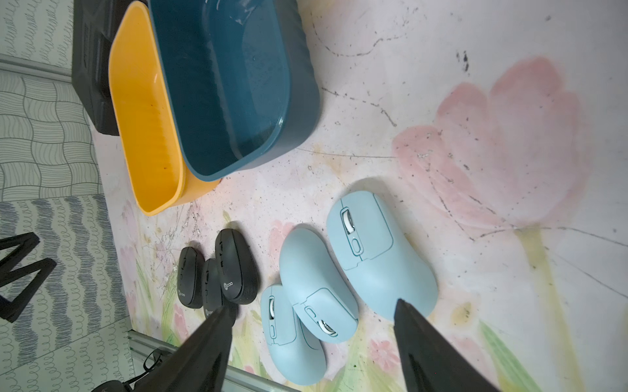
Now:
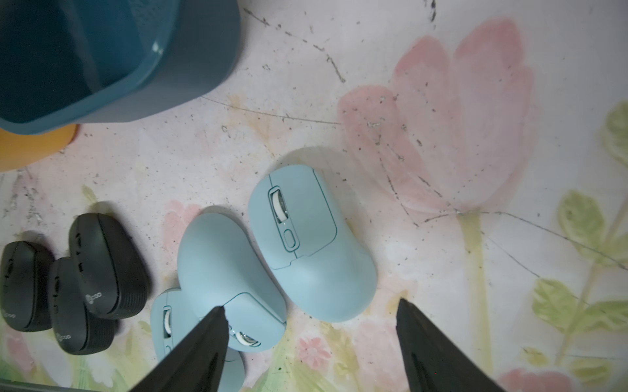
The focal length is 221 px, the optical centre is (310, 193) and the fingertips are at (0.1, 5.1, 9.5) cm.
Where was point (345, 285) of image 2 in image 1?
[406, 288]
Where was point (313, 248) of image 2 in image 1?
[374, 253]
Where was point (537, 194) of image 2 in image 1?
[608, 208]
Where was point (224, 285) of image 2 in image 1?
[310, 281]
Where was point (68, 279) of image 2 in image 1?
[214, 272]
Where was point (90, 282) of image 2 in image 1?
[226, 274]
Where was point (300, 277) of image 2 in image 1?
[365, 276]
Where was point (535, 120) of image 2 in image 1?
[588, 137]
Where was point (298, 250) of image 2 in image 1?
[362, 254]
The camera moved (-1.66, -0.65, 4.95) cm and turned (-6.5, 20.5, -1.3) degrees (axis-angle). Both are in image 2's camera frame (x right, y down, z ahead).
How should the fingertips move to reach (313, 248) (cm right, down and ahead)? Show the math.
In image 1: (374, 253)
Lens distortion: small
With the camera's turn undone = (374, 253) rotated by (6.5, -20.5, 1.3) degrees = (292, 225)
Disparity in y = 225 − 248 = -23 px
Pixels from centre = 225 − 193 = 32 px
Depth = (focal length × move down − pixels from centre × move ahead) ÷ disparity = (221 × (-0.65) − 32 × 4.95) ÷ (-23) = (-143.65 − 158.4) ÷ (-23) = -302.05 ÷ (-23) = 13.1 cm
Right of the camera ≈ 0.1 cm
Down from the camera ≈ 3.0 cm
From the fingertips = (right, down, depth) − fingertips = (0.1, 3.0, 13.1) − (0.1, 5.1, 9.5) = (0.0, -2.1, 3.6) cm
Between the fingers? no
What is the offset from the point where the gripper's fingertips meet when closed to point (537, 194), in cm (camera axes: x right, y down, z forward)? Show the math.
In image 1: (608, 208)
Lens distortion: small
With the camera's turn undone = (608, 208) rotated by (6.5, -20.5, 1.3) degrees = (453, 186)
Disparity in x = 453 − 537 = -84 px
Pixels from centre = 453 − 310 = 143 px
Depth = (focal length × move right − pixels from centre × move ahead) ÷ disparity = (221 × (-1.66) − 143 × 4.95) ÷ (-84) = (-366.86 − 707.85) ÷ (-84) = -1074.71 ÷ (-84) = 12.8 cm
Right of the camera ≈ 13.3 cm
Down from the camera ≈ 0.0 cm
From the fingertips = (right, down, depth) − fingertips = (13.3, 0.0, 12.8) − (0.1, 5.1, 9.5) = (13.2, -5.1, 3.3) cm
Between the fingers? no
